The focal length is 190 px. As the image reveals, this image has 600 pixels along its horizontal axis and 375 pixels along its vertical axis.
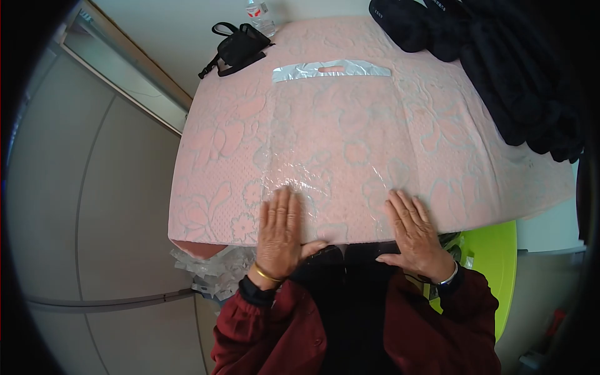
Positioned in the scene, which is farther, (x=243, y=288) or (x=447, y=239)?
(x=447, y=239)

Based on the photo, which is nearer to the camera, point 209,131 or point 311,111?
point 311,111

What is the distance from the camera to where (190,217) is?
403mm

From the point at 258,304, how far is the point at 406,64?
2.216ft

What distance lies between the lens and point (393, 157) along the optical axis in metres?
0.339

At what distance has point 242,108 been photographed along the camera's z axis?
1.459 feet

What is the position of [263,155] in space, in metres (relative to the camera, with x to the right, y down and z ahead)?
(-0.074, -0.086, 0.396)

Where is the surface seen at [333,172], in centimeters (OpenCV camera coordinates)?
(6.6, -4.5, 35.9)

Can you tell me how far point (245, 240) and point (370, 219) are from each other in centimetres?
24.3

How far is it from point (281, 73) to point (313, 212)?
367 mm

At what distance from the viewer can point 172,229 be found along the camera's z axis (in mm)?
410

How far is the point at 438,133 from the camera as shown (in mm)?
326

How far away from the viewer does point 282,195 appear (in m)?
0.356

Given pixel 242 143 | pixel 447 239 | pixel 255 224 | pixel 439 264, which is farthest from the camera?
pixel 447 239

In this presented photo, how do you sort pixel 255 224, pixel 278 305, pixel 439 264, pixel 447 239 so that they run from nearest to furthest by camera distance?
pixel 439 264
pixel 255 224
pixel 278 305
pixel 447 239

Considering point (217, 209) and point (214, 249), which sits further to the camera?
point (214, 249)

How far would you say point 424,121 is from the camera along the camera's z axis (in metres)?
0.338

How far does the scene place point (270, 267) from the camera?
0.308m

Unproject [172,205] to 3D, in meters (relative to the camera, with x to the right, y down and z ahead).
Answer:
(-0.334, 0.025, 0.426)

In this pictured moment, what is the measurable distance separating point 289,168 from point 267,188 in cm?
5.8

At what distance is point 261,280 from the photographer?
0.992 feet

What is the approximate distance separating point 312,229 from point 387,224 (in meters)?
0.137

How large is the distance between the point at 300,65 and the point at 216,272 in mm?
1044
